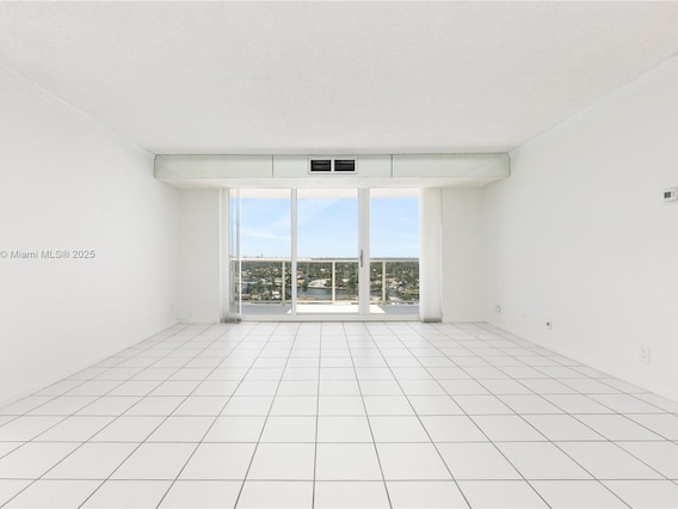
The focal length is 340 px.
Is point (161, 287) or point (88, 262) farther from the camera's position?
point (161, 287)

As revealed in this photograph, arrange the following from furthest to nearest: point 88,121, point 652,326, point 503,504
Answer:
point 88,121 → point 652,326 → point 503,504

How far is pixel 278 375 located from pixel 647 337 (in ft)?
9.97

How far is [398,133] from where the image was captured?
394 centimetres

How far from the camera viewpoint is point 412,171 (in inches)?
188

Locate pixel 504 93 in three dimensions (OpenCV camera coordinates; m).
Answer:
(1.43, -1.39, 3.05)

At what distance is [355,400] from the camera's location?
8.52 feet

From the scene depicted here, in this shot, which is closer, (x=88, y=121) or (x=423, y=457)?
(x=423, y=457)

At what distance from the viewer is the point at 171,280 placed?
16.8 feet

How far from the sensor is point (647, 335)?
2.84 m

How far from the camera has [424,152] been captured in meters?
4.72

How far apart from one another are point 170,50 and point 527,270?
4.43 m

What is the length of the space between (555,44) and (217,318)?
17.1 feet

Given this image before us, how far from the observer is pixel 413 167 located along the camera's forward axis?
4.78m

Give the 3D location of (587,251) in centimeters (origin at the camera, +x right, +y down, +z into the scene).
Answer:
(239, -3, 343)

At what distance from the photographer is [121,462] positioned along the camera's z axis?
1.77 metres

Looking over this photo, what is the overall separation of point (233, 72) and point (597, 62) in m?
2.69

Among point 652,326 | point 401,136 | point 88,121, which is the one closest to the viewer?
point 652,326

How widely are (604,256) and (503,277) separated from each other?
186cm

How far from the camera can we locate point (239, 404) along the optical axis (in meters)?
2.50

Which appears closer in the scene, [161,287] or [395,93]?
[395,93]

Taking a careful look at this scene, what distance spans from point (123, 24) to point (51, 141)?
148 centimetres

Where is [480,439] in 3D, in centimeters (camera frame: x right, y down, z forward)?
(84, 110, 209)
